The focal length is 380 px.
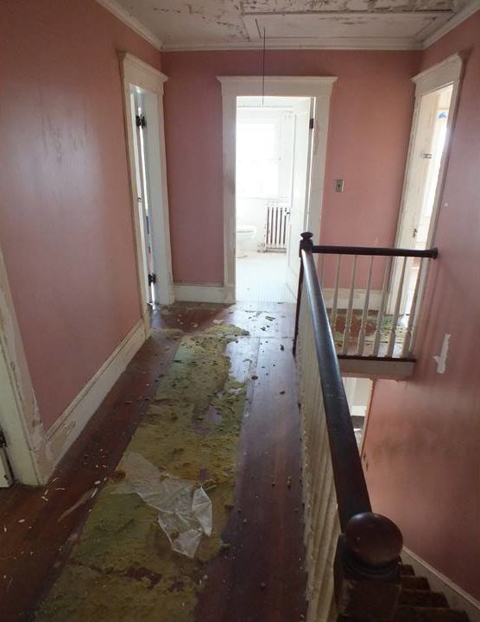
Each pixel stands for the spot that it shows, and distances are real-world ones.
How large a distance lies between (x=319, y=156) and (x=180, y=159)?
4.61ft

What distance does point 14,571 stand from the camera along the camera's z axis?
1.56 meters

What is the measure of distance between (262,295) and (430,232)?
2082 millimetres

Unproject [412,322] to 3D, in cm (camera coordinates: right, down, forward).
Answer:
(138, 9, 304)

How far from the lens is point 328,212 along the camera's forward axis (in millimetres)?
3926

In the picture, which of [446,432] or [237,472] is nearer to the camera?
[237,472]

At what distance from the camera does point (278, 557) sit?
63.9 inches

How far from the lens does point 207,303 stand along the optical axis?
14.2ft

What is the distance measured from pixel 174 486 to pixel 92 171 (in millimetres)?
1937

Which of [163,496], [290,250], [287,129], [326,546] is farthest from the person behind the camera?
[287,129]

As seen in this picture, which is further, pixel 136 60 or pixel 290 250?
pixel 290 250

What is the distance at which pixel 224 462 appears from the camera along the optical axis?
82.8 inches

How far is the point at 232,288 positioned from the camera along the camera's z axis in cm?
433

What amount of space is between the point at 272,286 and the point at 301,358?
2.67 meters

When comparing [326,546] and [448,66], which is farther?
[448,66]

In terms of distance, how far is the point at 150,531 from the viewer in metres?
1.72

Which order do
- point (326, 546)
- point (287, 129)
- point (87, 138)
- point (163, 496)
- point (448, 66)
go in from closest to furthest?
1. point (326, 546)
2. point (163, 496)
3. point (87, 138)
4. point (448, 66)
5. point (287, 129)

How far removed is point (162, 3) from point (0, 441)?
291 centimetres

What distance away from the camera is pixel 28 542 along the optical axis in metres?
1.68

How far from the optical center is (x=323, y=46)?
3422 mm

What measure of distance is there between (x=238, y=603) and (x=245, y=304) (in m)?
3.16

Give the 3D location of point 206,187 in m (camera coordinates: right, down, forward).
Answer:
(-0.35, -1.29, 3.96)

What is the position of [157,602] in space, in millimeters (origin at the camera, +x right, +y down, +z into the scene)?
(-314, 1109, 1450)
